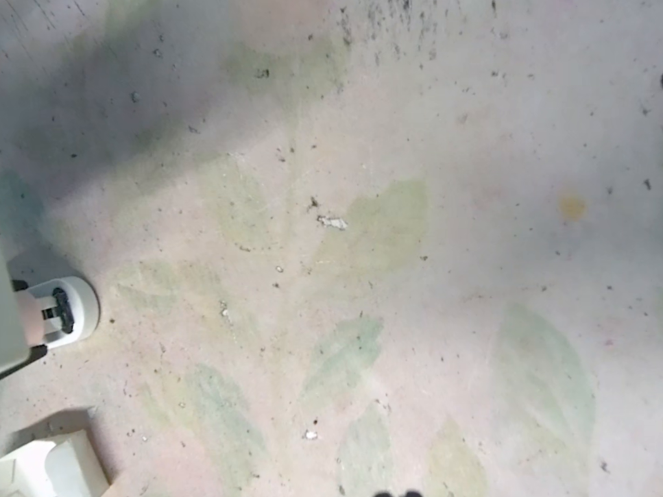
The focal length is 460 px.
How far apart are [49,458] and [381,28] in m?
0.223

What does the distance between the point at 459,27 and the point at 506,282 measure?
79 mm

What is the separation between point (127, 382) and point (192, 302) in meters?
0.052

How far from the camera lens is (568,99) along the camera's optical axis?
13.4cm

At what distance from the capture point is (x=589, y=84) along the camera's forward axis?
0.131 meters

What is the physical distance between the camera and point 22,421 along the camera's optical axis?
256 millimetres

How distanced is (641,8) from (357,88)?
90 millimetres

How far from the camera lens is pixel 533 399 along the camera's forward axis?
0.480 ft

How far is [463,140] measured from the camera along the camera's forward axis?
148mm

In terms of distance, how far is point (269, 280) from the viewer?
18.5 centimetres

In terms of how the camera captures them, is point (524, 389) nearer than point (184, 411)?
Yes

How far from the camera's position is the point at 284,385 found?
187 mm

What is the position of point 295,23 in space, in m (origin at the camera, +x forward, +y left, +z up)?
(0.170, 0.012, 0.076)

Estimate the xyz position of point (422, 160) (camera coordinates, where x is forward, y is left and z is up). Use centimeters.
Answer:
(15.5, -3.2, 2.8)

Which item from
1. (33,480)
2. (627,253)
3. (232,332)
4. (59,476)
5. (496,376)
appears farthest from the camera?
(33,480)

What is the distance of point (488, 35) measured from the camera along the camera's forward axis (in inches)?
5.60

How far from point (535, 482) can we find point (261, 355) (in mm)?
110

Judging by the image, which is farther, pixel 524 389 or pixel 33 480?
pixel 33 480

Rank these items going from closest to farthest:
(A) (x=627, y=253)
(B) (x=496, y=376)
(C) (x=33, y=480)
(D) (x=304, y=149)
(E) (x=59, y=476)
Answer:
(A) (x=627, y=253)
(B) (x=496, y=376)
(D) (x=304, y=149)
(E) (x=59, y=476)
(C) (x=33, y=480)

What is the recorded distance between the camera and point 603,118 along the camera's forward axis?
0.130 meters

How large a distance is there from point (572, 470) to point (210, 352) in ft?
0.471

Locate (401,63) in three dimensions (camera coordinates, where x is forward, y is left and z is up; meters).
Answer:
(0.155, -0.025, 0.058)

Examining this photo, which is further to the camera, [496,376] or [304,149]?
[304,149]
